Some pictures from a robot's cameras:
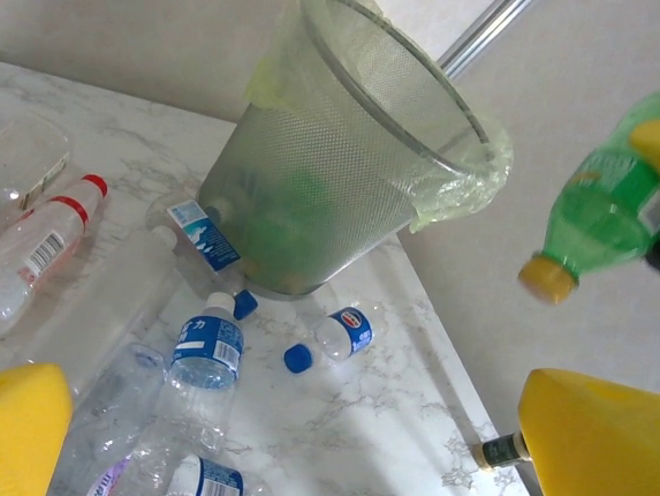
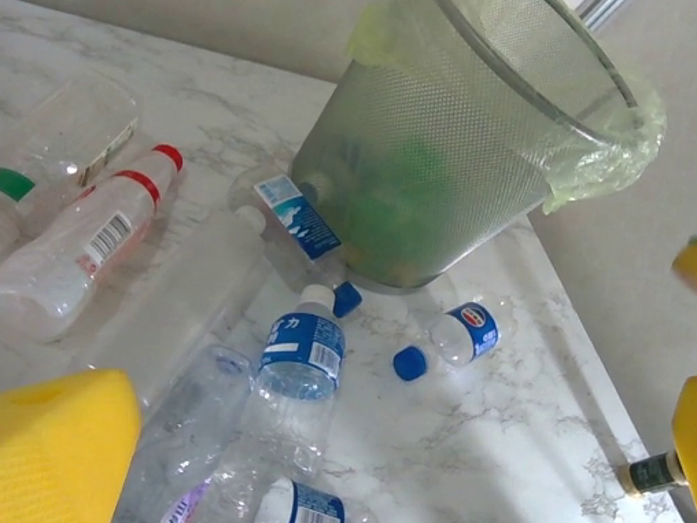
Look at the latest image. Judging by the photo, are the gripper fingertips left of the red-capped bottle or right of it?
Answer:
right
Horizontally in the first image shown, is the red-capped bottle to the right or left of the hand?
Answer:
left
